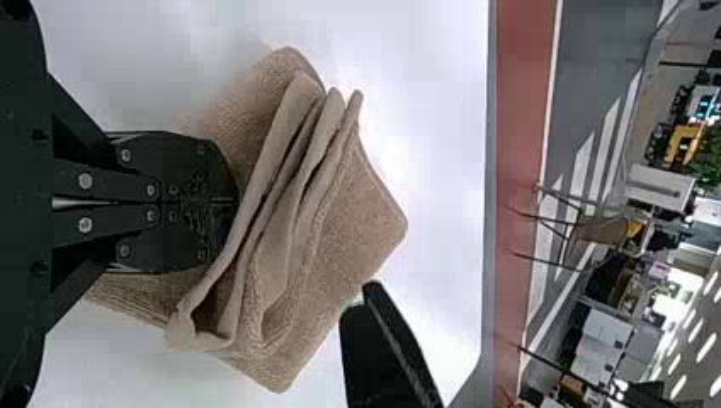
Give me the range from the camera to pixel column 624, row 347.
701.0 centimeters
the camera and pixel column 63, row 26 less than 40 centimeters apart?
Yes
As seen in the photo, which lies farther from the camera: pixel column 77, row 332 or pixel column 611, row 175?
Pixel column 611, row 175
